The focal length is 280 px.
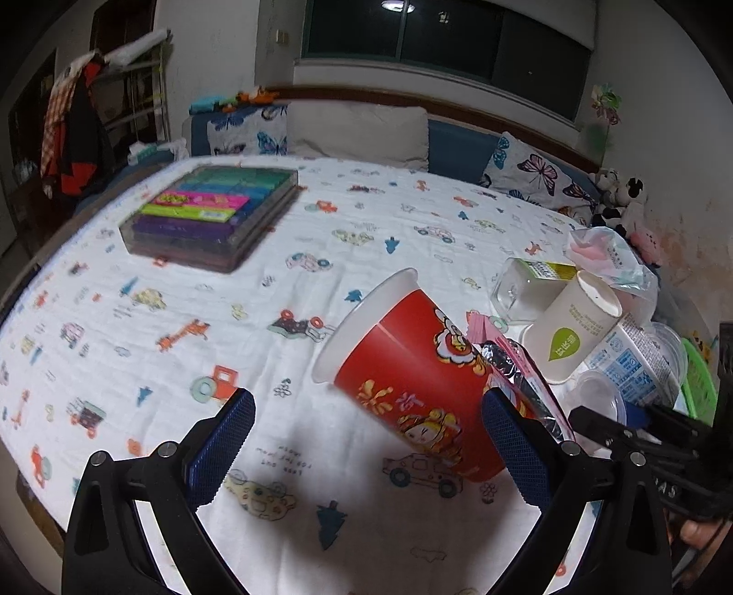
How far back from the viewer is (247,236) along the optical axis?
279 mm

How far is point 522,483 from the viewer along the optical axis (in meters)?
0.067

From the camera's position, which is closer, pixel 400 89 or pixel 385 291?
pixel 385 291

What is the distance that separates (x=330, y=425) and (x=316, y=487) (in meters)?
0.043

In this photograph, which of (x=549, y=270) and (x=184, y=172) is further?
(x=184, y=172)

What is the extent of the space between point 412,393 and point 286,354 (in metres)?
0.109

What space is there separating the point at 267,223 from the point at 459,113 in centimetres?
139.5

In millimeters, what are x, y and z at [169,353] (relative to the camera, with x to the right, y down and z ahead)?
(-161, 34, 189)

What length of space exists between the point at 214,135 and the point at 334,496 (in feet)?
4.887

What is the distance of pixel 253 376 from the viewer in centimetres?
18.8

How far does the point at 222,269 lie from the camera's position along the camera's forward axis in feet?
0.859

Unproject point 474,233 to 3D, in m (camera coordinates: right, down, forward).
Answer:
(0.153, -0.109, 0.366)

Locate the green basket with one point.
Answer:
[698, 384]

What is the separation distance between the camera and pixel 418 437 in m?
0.140

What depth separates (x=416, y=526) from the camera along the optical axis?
0.131 metres

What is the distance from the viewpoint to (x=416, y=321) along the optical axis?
0.139 metres

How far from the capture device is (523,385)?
0.139 metres

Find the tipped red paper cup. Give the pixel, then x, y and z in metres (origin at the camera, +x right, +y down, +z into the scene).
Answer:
(412, 380), at (0.023, 0.034, 0.134)

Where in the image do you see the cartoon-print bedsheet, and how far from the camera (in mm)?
(137, 320), 204 mm

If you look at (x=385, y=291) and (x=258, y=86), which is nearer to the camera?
(x=385, y=291)
